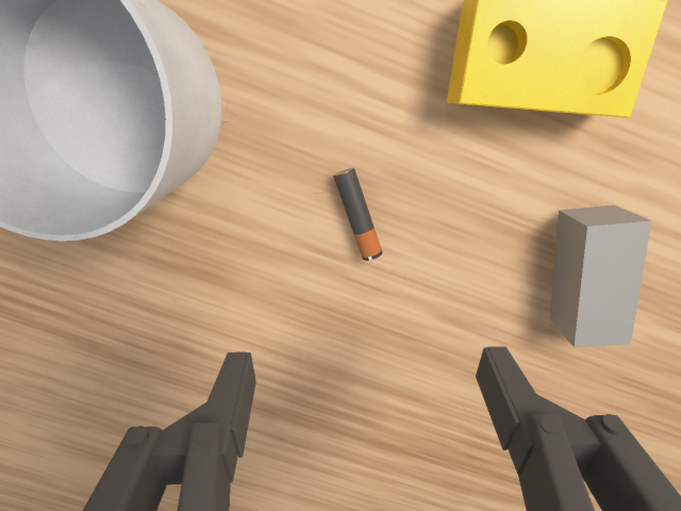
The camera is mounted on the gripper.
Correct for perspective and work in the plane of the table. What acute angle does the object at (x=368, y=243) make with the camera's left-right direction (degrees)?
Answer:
71
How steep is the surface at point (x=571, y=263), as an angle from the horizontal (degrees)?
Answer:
90
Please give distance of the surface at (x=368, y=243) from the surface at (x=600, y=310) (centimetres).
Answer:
11
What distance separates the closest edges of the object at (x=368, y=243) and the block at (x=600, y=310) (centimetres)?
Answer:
8
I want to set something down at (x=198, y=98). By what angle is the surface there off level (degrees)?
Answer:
86
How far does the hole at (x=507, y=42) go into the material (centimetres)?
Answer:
1
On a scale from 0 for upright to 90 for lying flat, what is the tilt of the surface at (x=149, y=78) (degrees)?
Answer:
90
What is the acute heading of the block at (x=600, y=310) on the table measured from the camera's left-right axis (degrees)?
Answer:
84
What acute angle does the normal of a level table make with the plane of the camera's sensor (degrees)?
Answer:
68
